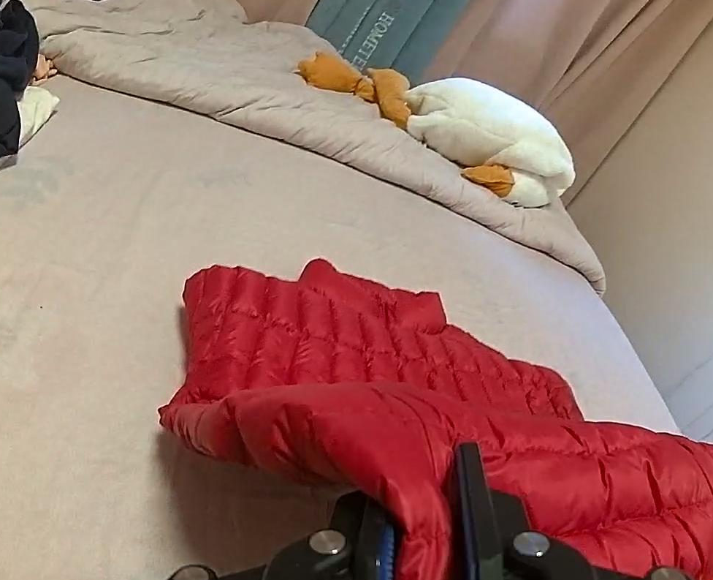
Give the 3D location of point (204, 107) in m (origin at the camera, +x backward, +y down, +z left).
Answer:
(-0.788, -0.355, 0.302)

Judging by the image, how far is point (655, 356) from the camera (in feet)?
3.910

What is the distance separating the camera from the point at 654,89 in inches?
55.80

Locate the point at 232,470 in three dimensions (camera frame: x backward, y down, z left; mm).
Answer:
(-330, 139, 104)

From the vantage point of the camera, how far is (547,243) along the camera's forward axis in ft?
3.418

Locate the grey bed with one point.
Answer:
(33,319)

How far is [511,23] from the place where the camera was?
132.3 centimetres

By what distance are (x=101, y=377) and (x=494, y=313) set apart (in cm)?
59.2

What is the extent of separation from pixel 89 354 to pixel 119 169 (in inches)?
13.04

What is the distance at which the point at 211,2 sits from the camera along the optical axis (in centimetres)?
116.8

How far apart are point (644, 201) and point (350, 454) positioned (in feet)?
5.703

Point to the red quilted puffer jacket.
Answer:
(406,378)

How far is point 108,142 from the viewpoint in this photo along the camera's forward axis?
1.970 ft

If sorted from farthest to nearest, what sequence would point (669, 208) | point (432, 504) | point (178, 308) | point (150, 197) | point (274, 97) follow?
point (669, 208), point (274, 97), point (150, 197), point (178, 308), point (432, 504)

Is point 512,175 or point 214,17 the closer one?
point 512,175

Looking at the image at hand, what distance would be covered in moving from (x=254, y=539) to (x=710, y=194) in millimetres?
1592

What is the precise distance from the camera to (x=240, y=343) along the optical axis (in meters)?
0.282

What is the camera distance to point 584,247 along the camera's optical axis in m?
1.079

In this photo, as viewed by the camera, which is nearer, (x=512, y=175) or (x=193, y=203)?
(x=193, y=203)
